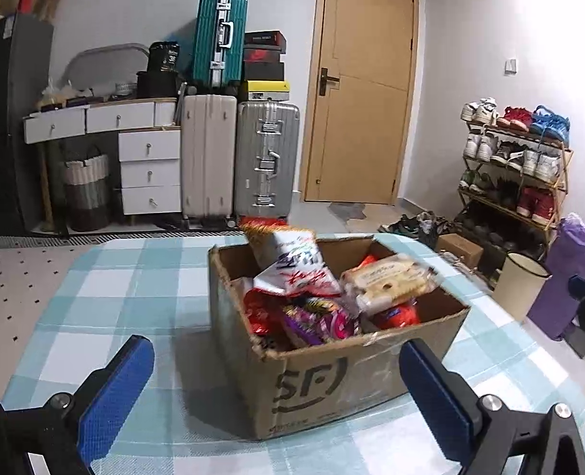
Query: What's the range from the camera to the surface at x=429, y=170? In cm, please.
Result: About 215.2cm.
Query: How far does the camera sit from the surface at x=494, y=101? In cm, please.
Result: Roughly 126.6cm.
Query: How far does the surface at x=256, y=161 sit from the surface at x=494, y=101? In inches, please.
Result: Looks like 55.9in.
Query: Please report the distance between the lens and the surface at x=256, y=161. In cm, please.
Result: Around 153.8cm.
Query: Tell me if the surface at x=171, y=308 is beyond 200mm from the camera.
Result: Yes.
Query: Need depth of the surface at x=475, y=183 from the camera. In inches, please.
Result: Looks like 57.1in.
